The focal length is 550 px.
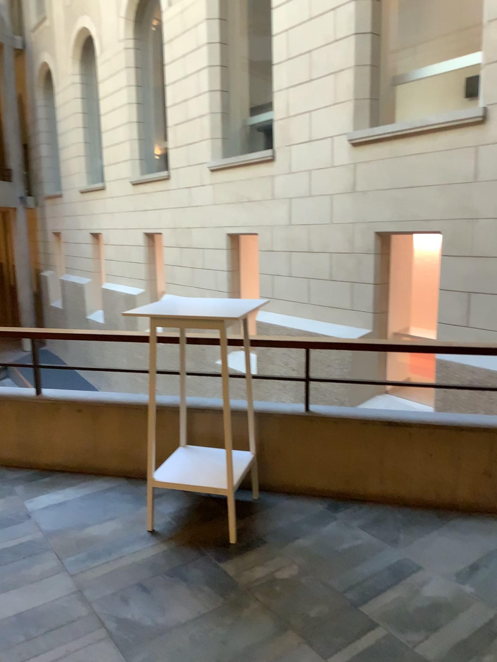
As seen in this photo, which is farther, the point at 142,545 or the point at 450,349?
the point at 450,349

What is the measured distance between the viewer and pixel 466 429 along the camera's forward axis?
9.96ft

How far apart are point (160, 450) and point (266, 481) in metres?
0.67

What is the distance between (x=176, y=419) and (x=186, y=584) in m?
1.12

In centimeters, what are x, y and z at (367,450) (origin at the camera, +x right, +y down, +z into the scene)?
(69, 73, 318)

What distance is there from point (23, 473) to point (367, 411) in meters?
2.26

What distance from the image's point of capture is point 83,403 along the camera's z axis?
3.57 meters

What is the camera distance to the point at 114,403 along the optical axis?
11.6 ft

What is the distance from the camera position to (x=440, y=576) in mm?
2477

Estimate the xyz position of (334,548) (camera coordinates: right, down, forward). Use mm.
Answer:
(427, 1108, 2713)

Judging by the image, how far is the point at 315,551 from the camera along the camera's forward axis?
8.84 feet

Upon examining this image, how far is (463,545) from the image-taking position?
8.90 ft

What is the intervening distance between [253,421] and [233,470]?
516 millimetres

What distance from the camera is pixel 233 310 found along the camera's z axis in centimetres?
280

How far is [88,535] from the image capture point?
9.33 ft

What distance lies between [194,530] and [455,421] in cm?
154

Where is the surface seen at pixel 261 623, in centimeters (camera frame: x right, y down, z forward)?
(6, 121, 221)

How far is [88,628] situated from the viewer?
2182 mm

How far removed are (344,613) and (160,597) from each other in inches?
30.7
